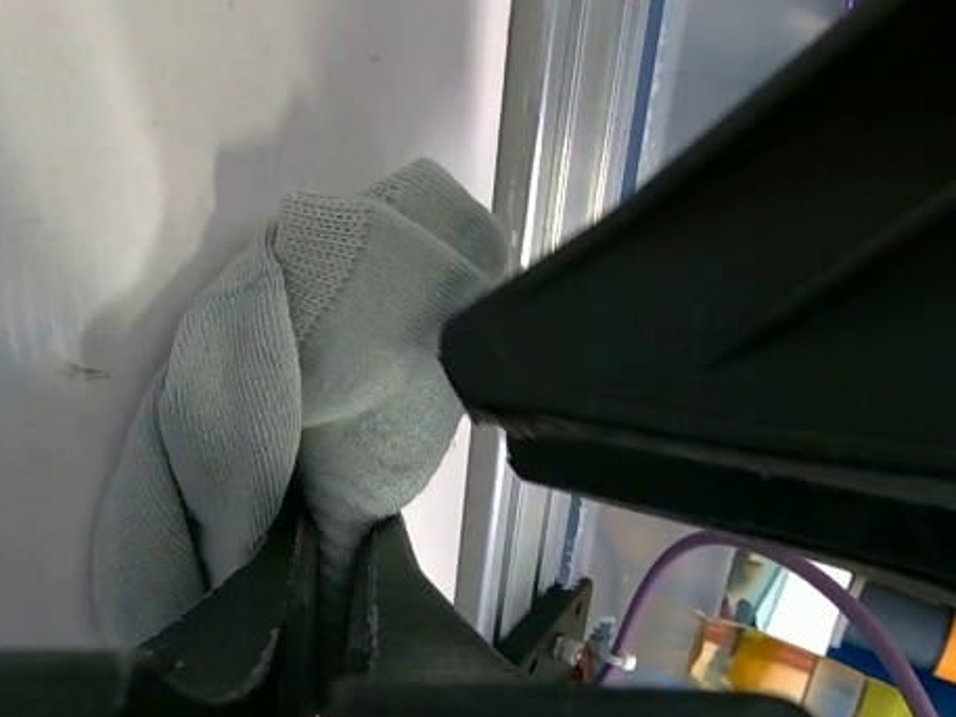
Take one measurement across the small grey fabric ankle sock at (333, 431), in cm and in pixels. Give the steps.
Actual size ~ 4.5 cm
Endpoints: (173, 354), (429, 477)
Apparent size = sqrt((429 - 173)**2 + (477 - 354)**2) = 284 px
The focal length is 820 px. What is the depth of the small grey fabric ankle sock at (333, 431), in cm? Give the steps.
Distance from the camera = focal length * actual size / apparent size = 820 * 4.5 / 284 = 13.0 cm
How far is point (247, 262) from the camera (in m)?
0.121
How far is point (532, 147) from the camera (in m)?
0.200
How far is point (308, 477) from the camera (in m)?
0.125
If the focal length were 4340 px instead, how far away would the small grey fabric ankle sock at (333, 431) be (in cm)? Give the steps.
Distance from the camera = focal length * actual size / apparent size = 4340 * 4.5 / 284 = 68.8 cm
